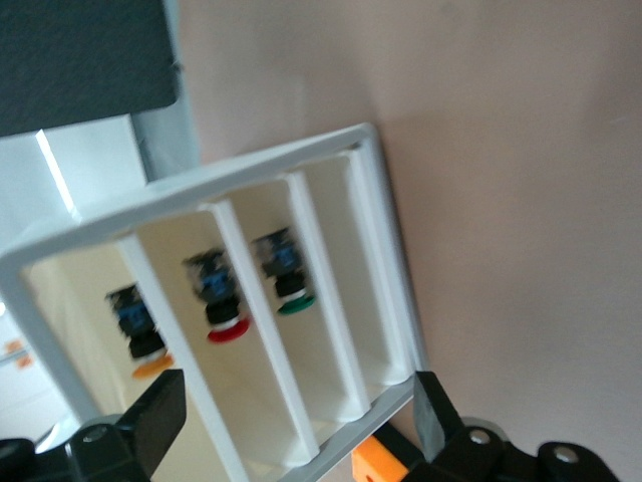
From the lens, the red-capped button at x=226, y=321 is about 34.5 centimetres away.
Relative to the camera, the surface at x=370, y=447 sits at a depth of 50.5 centimetres.
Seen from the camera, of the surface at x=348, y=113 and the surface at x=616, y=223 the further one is the surface at x=348, y=113.
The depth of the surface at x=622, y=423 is 27.0 centimetres.
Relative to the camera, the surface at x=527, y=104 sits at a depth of 24.3 centimetres.
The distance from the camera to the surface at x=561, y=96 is 22.7 centimetres.
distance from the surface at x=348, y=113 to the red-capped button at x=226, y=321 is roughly 22.6 centimetres
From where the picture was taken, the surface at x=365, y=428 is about 37.9 centimetres away.
